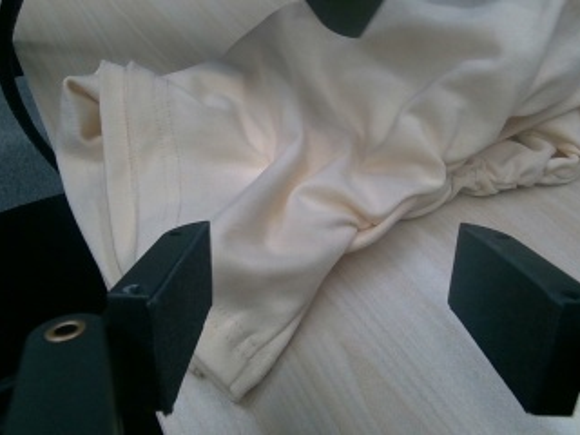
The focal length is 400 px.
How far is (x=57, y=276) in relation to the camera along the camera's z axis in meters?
0.299

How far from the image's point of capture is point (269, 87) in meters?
0.205

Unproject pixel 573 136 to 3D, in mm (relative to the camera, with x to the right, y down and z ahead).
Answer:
(137, -39, 188)

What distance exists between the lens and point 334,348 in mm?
143

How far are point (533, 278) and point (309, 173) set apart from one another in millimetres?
113

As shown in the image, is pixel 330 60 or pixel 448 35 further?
pixel 330 60

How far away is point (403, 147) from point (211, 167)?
0.085m

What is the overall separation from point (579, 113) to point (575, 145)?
0.018 metres

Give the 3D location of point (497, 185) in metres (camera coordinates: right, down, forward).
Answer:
(0.097, -0.015, 0.183)

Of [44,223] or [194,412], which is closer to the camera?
[194,412]

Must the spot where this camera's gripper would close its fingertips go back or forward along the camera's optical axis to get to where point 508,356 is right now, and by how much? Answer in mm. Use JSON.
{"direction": "back", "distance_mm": 36}

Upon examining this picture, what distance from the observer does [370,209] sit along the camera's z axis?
0.511ft

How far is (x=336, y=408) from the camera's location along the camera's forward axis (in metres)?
0.131

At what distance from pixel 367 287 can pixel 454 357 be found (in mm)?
40

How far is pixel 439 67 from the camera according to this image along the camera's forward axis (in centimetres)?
16.6

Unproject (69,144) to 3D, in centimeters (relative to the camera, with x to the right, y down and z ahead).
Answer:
(-11.1, -3.7, 19.8)

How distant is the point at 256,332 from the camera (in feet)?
0.471

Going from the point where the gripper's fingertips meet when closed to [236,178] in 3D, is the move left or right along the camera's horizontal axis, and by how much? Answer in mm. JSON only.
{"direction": "left", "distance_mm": 34}

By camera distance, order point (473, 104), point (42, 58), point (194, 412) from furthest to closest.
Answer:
point (42, 58)
point (473, 104)
point (194, 412)

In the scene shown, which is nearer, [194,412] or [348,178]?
[194,412]

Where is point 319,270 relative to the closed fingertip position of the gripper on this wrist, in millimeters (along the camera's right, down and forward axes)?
(1, 13, 31)

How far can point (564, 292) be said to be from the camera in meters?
0.067

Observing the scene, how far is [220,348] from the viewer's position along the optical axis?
13.8cm

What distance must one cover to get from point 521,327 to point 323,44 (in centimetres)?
16.4

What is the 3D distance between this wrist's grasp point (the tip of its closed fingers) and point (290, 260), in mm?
31

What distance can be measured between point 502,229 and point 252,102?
13.5 cm

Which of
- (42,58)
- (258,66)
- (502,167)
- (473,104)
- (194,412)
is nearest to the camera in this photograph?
(194,412)
